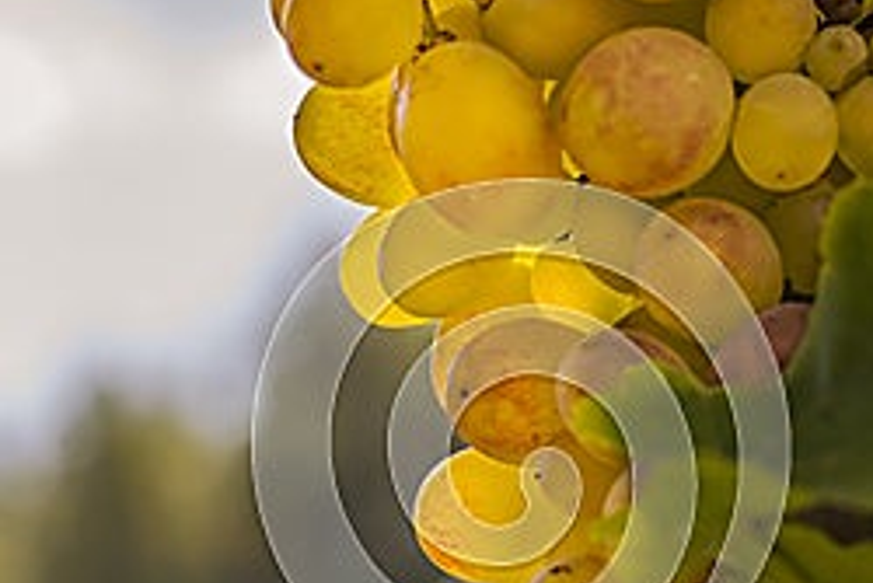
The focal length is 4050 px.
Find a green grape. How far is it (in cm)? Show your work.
Position in the image: (647, 109)
Edges: (563, 141), (731, 82)
Apparent size = √((731 - 563)² + (141 - 82)²) = 178 px
Real size ≈ 1.9 cm
Distance from the camera = focal length · real size / apparent size = 4050 · 1.9 / 178 = 43.2 cm
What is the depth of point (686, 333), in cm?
42.8
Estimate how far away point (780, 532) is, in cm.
38.5
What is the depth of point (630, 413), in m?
0.40
